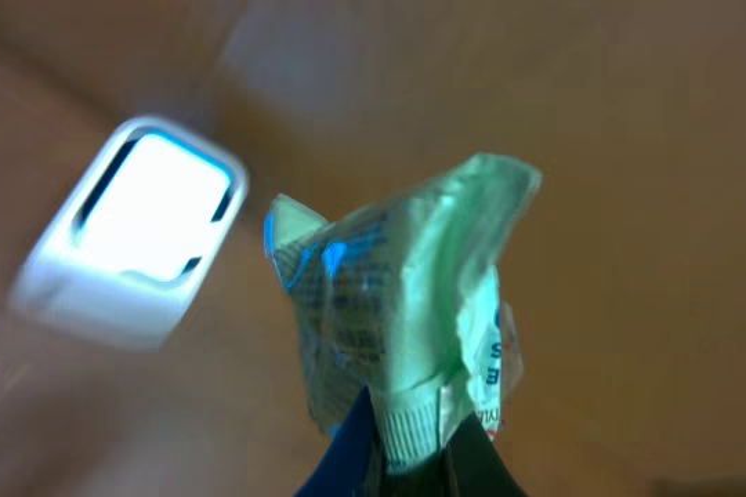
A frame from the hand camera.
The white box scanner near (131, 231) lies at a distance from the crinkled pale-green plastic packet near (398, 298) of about ten inches.
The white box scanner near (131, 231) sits eleven inches from the camera.
